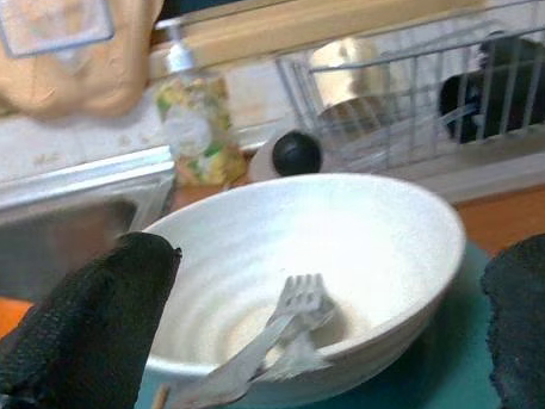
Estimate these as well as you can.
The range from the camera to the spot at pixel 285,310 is 26 centimeters.
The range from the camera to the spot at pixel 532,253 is 9 centimeters.
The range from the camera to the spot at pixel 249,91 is 65 centimeters.
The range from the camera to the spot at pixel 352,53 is 50 centimeters.
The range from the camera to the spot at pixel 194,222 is 28 centimeters.
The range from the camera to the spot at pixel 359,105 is 53 centimeters.
